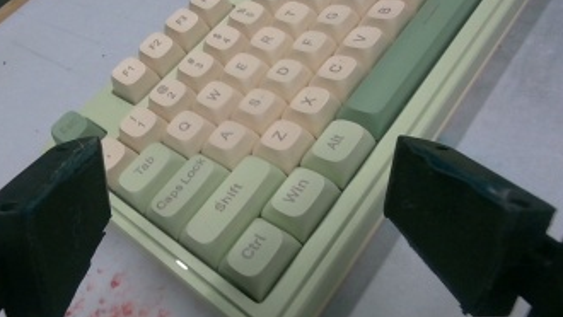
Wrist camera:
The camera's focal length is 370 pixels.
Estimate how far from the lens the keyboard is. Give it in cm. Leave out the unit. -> 14.6
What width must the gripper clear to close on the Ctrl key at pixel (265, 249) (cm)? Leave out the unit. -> 1.6
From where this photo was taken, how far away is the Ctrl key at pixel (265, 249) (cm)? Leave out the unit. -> 11.4
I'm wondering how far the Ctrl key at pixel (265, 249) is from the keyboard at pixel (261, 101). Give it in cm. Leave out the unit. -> 6.2
